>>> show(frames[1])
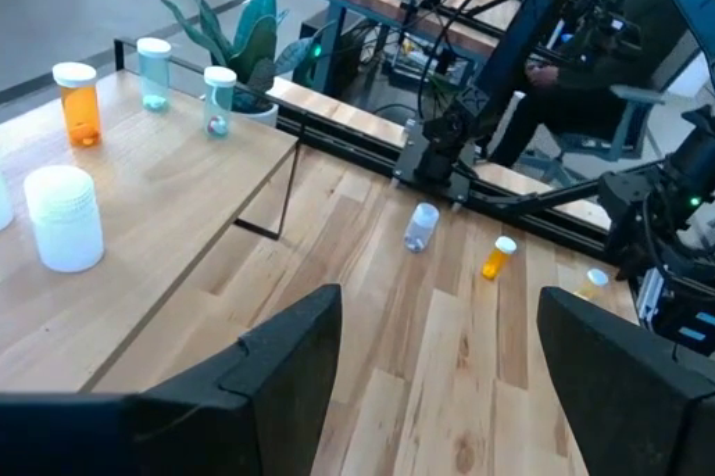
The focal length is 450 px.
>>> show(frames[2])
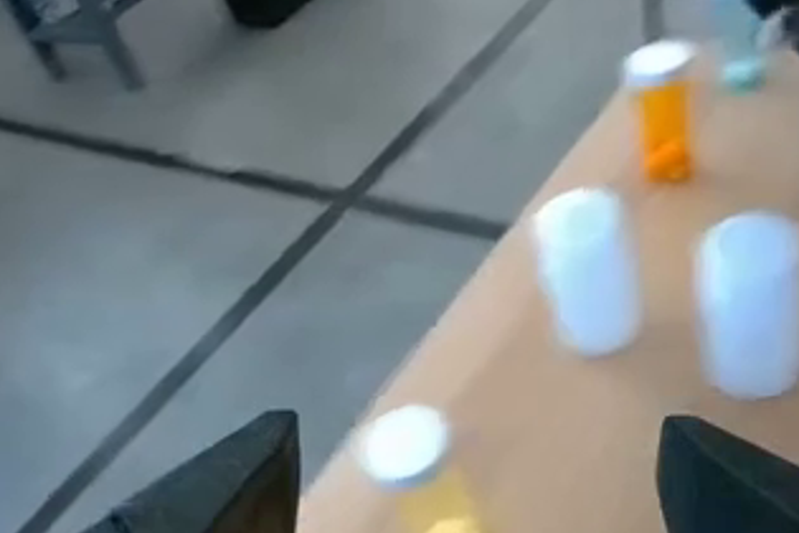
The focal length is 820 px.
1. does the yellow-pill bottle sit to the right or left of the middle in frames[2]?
right
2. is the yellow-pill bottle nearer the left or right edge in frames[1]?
left
